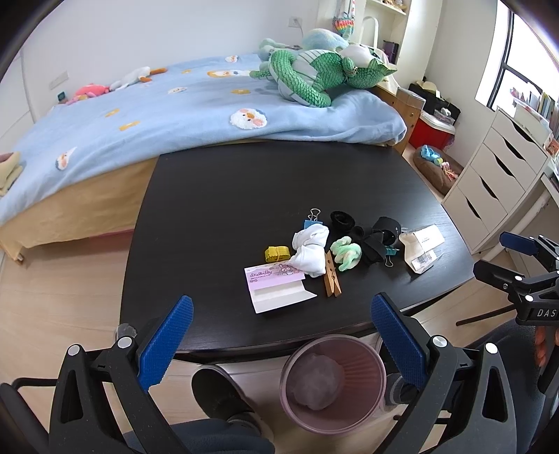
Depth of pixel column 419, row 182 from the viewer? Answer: 41.3 cm
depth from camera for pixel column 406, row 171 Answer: 43.1 cm
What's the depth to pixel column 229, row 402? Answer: 38.4 cm
